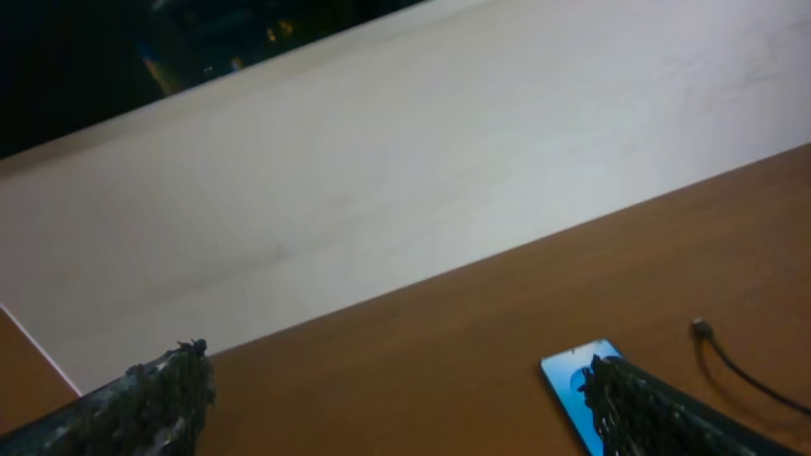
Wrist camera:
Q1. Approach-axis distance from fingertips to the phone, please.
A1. 23.5 cm.

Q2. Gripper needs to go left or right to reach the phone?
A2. Right.

